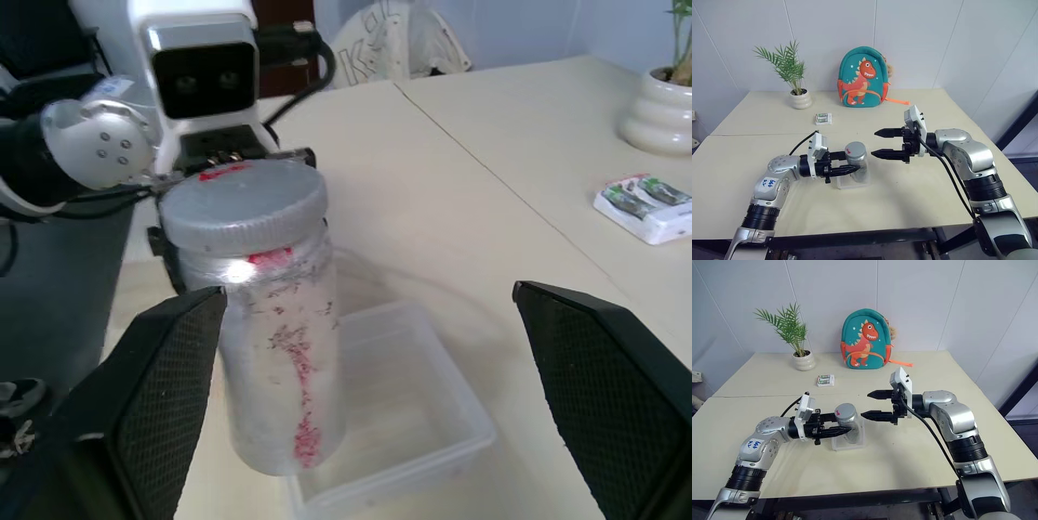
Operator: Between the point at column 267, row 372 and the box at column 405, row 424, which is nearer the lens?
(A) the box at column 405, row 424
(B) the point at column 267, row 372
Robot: B
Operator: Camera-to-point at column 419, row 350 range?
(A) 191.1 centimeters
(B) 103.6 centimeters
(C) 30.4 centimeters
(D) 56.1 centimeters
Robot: C
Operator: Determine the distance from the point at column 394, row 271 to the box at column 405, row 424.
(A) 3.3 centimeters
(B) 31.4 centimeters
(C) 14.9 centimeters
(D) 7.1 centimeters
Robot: C
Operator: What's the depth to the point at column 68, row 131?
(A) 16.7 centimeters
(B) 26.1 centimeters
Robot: B
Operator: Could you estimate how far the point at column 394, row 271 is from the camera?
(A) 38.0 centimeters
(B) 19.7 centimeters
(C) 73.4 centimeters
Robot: A
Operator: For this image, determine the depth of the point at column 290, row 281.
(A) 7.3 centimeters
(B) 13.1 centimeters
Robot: B
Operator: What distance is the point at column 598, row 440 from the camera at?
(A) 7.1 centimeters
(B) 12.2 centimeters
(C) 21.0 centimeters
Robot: A
